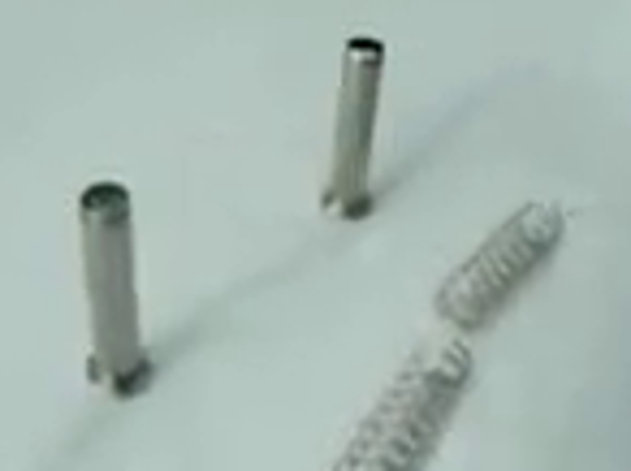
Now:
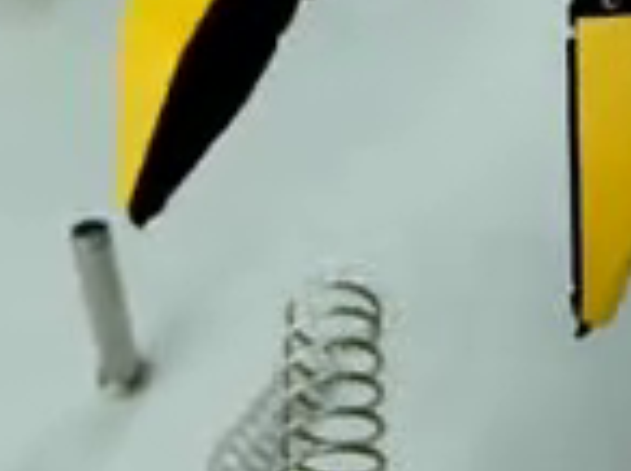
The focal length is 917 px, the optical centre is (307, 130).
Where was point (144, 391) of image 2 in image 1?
[367, 218]
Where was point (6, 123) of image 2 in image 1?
out of view
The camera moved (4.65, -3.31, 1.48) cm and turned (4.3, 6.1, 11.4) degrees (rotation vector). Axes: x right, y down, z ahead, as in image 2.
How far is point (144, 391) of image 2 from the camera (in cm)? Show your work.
Match in image 1: (367, 218)
Lens distortion: too large to triangulate
Depth by eye ≈ 27.6 cm
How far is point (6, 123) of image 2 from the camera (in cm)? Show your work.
Match in image 1: out of view, so can't triangulate
Depth by eye ≈ 43.5 cm
